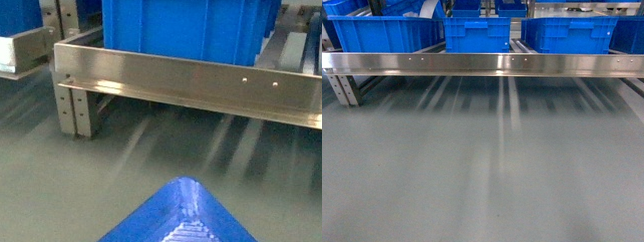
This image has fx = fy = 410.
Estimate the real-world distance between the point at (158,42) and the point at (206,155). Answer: 17.7 inches
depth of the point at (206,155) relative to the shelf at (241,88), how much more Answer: 14.6 inches
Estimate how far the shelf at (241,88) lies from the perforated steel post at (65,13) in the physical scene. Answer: 20.2 inches
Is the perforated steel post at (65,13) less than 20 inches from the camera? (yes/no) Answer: no
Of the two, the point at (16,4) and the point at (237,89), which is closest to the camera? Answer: the point at (237,89)
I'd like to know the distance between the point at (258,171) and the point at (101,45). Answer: 21.7 inches
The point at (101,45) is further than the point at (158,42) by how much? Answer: 5.9 inches
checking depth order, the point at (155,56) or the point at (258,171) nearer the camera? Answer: the point at (155,56)
